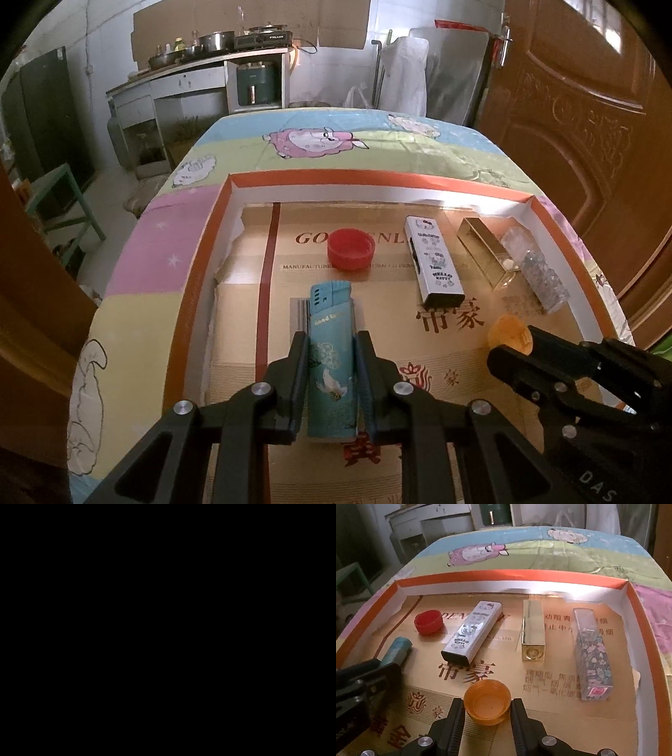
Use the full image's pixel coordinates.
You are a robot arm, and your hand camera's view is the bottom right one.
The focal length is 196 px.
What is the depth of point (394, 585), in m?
0.243
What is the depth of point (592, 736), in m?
0.108
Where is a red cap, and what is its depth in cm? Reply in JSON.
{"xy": [428, 622], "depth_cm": 19.4}
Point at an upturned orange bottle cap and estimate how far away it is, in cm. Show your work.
Location: (488, 712)
Opposite edges: (482, 725), (491, 679)
Size in the image = sqrt((491 - 482)^2 + (725 - 679)^2) = 47 px
Real size: about 3.0 cm
Depth = focal length * real size / size in the image = 196 * 3.0 / 47 = 12.5 cm
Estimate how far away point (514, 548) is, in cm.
31.4
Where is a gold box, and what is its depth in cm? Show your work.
Location: (533, 633)
Opposite edges: (521, 630), (544, 630)
Size in the image = 544 - 521 = 23 px
Real size: about 1.8 cm
Depth = focal length * real size / size in the image = 196 * 1.8 / 23 = 15.3 cm
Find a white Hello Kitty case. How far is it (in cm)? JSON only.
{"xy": [472, 633], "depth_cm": 16.4}
